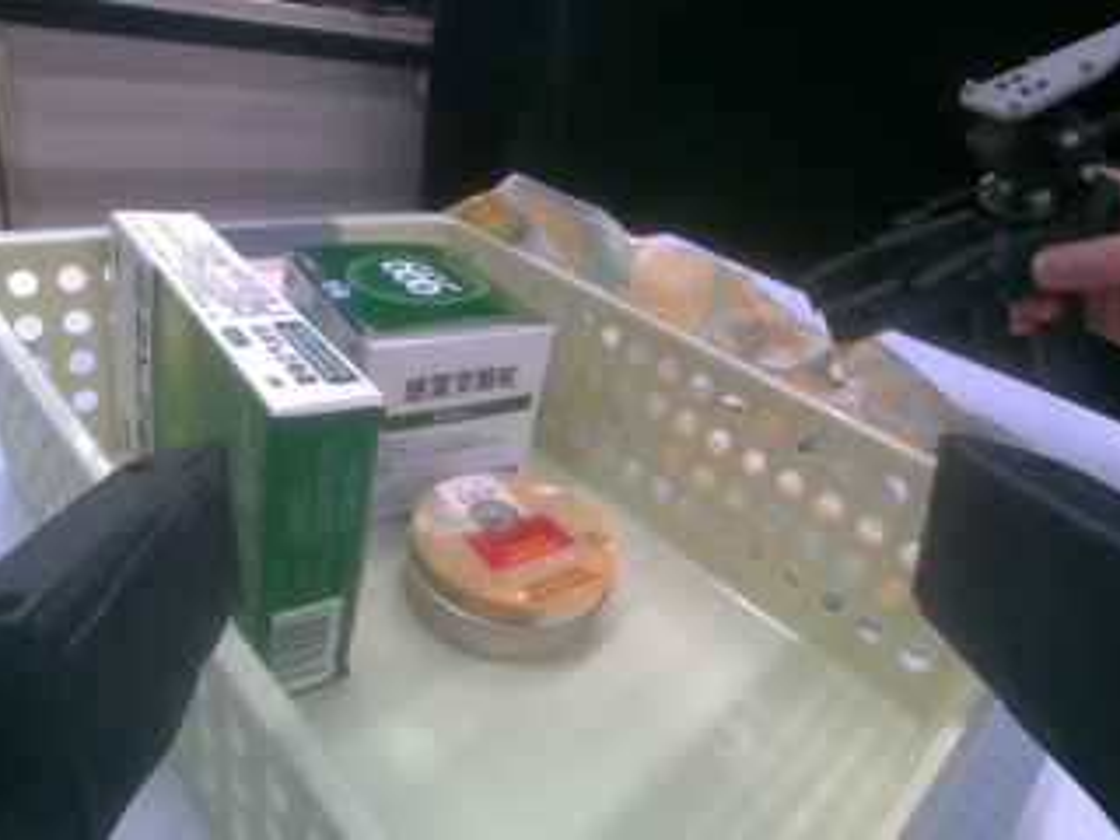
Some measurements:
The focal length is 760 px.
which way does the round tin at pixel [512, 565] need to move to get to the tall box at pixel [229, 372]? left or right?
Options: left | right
left
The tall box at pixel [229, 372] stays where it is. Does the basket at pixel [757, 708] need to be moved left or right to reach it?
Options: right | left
left
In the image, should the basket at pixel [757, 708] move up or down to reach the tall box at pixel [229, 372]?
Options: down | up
up
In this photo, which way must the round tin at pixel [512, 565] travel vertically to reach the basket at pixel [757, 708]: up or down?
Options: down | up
down
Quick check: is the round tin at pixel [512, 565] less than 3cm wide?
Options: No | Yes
No
